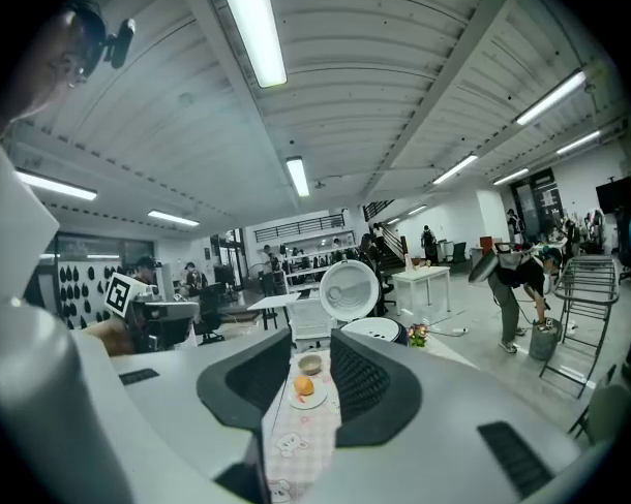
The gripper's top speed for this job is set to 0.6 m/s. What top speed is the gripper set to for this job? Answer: The gripper's top speed is set to 0.6 m/s.
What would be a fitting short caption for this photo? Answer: Gripper over a table in a busy workshop
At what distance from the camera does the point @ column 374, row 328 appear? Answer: 0.57 meters
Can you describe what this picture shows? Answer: A wide fisheye view from a gripper shows a plate and a bowl on a patterned tablecloth, with people, desks and shelves in a large bright room behind.
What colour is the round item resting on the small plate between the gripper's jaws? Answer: Orange
